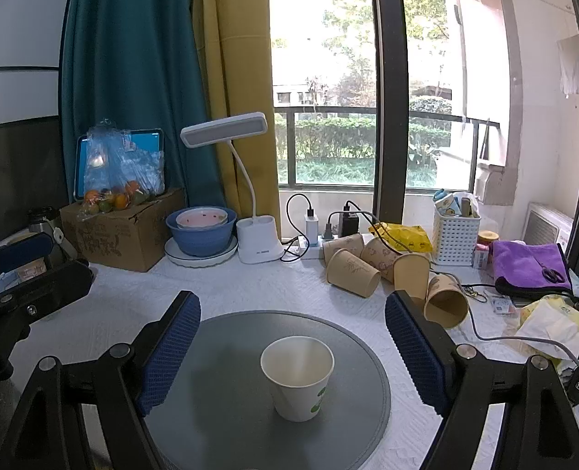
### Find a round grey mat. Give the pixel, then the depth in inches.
column 214, row 412, 10.8 inches

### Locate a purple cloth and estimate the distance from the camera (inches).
column 526, row 263, 17.4 inches

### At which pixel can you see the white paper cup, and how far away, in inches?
column 298, row 378, 11.7 inches

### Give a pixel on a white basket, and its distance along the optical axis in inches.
column 455, row 238, 21.3 inches

